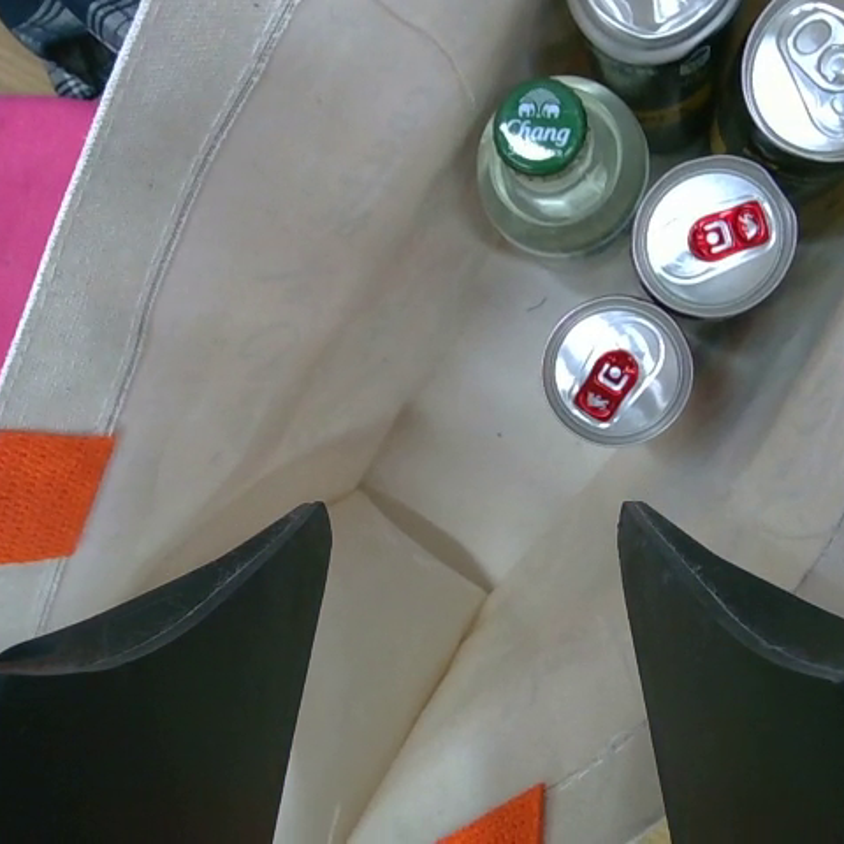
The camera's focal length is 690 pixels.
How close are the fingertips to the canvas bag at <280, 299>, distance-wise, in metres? Approximately 0.106 m.
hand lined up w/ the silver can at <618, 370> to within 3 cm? No
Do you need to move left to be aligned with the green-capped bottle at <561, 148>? No
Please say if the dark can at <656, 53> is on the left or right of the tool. It's right for the dark can at <656, 53>.
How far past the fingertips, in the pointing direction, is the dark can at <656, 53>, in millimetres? 140 mm along the approach axis.
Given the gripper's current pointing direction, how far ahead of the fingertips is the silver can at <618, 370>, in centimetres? Approx. 8.5 cm.
